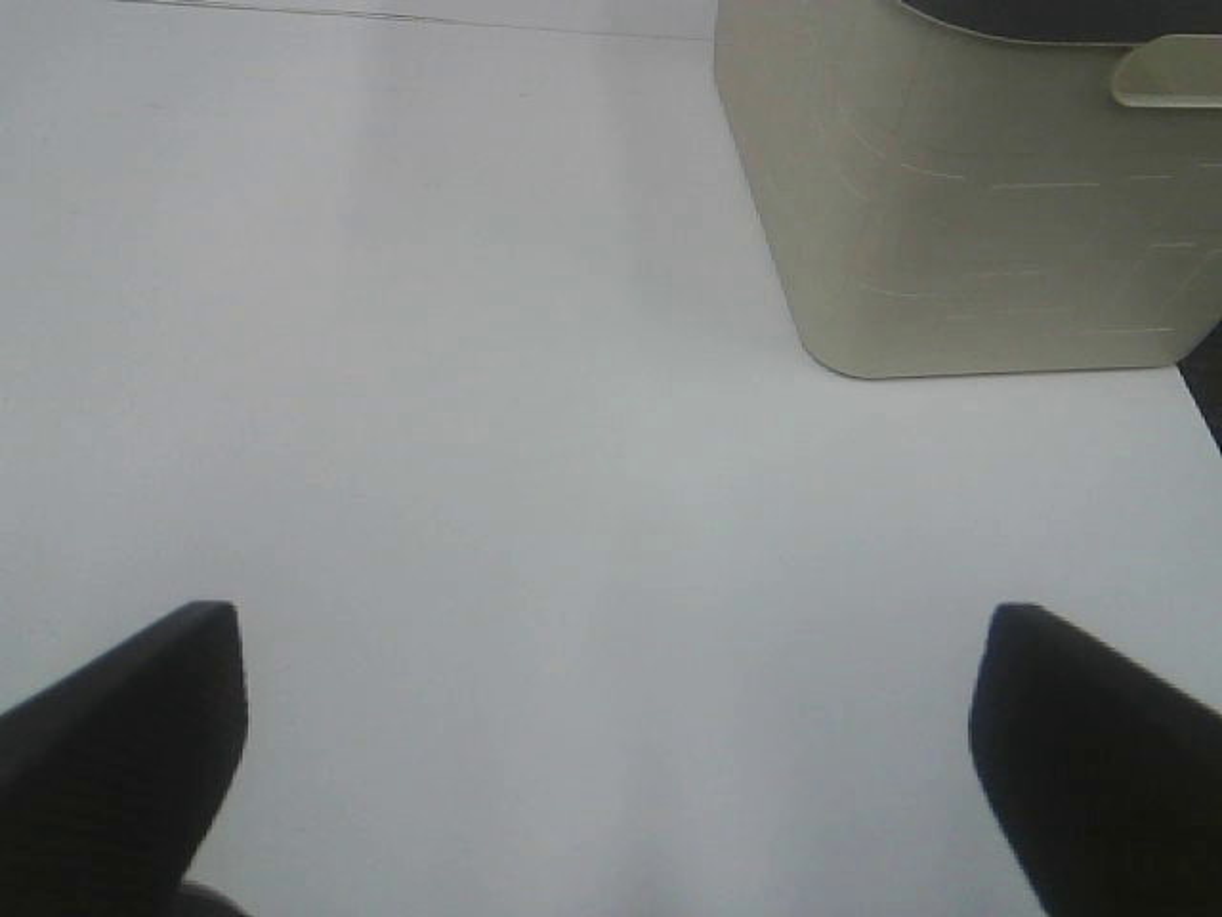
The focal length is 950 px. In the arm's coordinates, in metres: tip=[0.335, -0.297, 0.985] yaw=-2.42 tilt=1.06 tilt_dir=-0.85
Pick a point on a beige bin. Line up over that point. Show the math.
Beige bin: at (953, 190)
Spot straight below the gripper: below the image
Offset right in the image ≈ 0.140 m
Offset up in the image ≈ 0.255 m
Image right, in the arm's axes = (cos(yaw), sin(yaw)) = (cos(-2.42), sin(-2.42)) = (-0.751, -0.661)
Image up, in the arm's axes = (-sin(yaw), cos(yaw)) = (0.661, -0.751)
Move = offset right × image right + offset up × image up = 0.140 × (-0.751, -0.661) + 0.255 × (0.661, -0.751) = (0.063, -0.284) m
Target = tip + move = (0.335, -0.297) + (0.063, -0.284) = (0.398, -0.581) m
Distance to move = √(0.063² + (-0.284)²) = 0.291 m
Lined up to begin with (within 0.02 m)? 0.291 ≥ 0.02, so no
